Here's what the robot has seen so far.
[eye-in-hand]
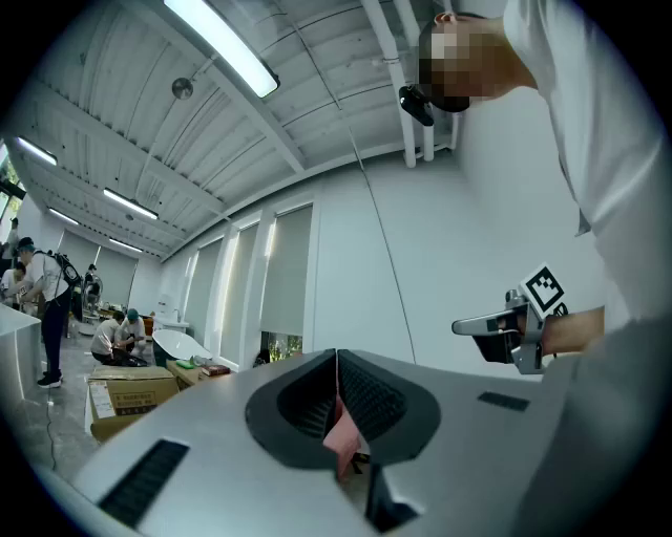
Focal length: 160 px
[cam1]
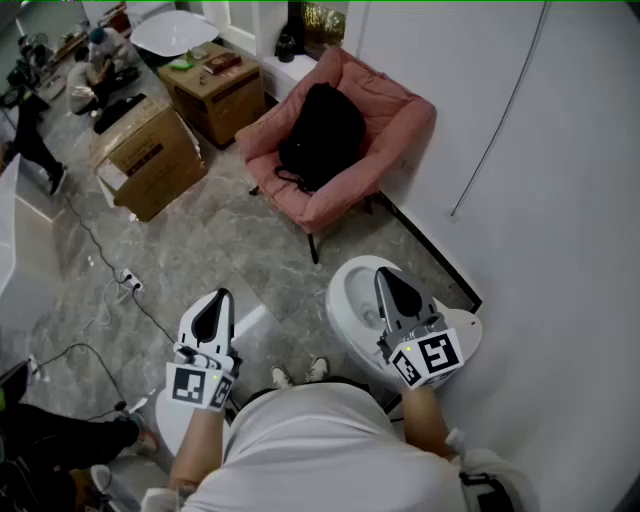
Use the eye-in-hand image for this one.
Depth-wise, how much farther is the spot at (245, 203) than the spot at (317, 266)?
Approximately 0.69 meters.
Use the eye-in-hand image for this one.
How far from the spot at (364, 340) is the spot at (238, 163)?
Approximately 2.50 meters.
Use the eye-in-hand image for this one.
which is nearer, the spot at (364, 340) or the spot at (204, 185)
The spot at (364, 340).
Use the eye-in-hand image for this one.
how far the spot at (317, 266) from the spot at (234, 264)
Approximately 1.77 meters.
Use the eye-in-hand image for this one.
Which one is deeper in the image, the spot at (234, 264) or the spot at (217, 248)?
The spot at (217, 248).
